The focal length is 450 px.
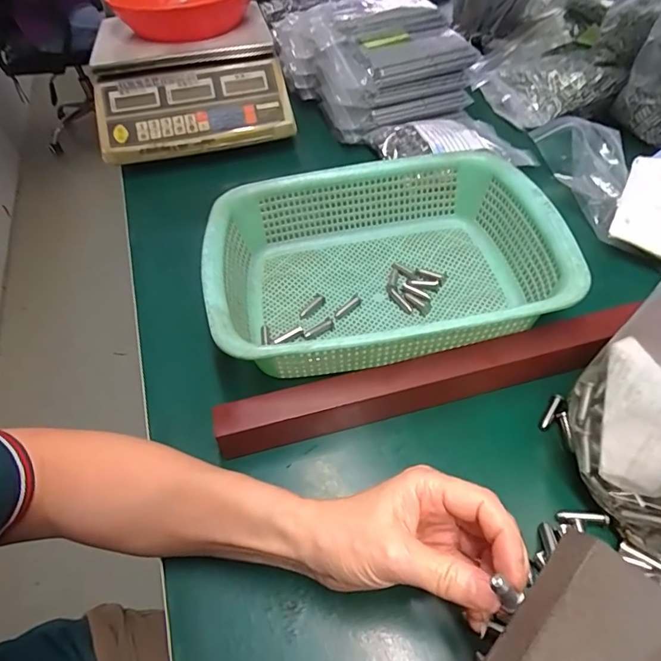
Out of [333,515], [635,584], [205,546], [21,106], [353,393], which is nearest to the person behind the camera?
[635,584]

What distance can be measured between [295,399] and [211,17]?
1.775 feet

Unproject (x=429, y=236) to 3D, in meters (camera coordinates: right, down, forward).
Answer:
(0.106, -0.101, 0.490)

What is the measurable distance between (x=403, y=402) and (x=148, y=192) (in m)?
0.429

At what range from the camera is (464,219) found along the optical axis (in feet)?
1.612

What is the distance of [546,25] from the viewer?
0.713 m

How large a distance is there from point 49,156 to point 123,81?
1643 millimetres

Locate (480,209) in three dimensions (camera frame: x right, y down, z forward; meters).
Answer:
(0.156, -0.125, 0.473)

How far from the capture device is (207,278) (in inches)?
14.38

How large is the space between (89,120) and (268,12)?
1.661m

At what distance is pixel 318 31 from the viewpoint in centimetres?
61.3

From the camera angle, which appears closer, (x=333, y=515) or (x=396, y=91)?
(x=333, y=515)

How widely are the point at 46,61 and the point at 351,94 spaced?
1.665 m

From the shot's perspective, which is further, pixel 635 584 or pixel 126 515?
pixel 126 515

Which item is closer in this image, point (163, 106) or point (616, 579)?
point (616, 579)

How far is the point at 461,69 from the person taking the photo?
605 millimetres

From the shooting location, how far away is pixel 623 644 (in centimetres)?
17.4

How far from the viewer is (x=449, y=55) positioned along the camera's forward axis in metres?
0.588

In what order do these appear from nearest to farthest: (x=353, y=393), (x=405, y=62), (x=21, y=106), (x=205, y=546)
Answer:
(x=205, y=546) → (x=353, y=393) → (x=405, y=62) → (x=21, y=106)

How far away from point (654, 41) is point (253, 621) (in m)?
0.752

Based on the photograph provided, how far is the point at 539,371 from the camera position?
0.371 m

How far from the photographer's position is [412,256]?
482 millimetres

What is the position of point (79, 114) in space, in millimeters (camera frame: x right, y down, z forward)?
(-1140, -983, 2065)
